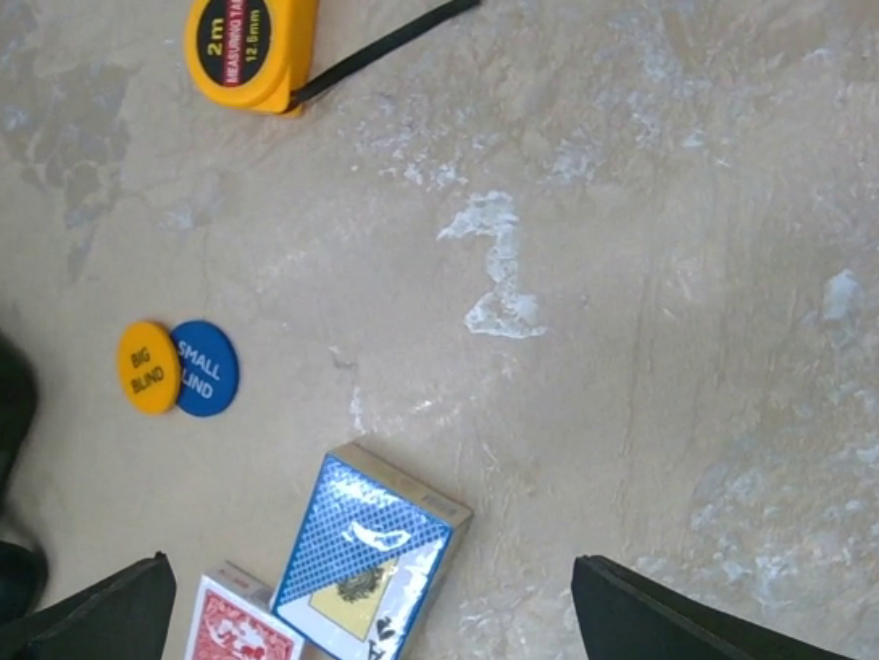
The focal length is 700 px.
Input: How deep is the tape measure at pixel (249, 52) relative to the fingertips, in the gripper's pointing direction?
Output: Around 22.7 cm.
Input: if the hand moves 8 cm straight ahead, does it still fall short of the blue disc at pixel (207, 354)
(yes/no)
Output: Yes.
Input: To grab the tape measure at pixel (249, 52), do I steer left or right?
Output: Left.
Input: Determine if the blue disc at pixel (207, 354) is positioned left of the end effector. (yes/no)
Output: Yes.
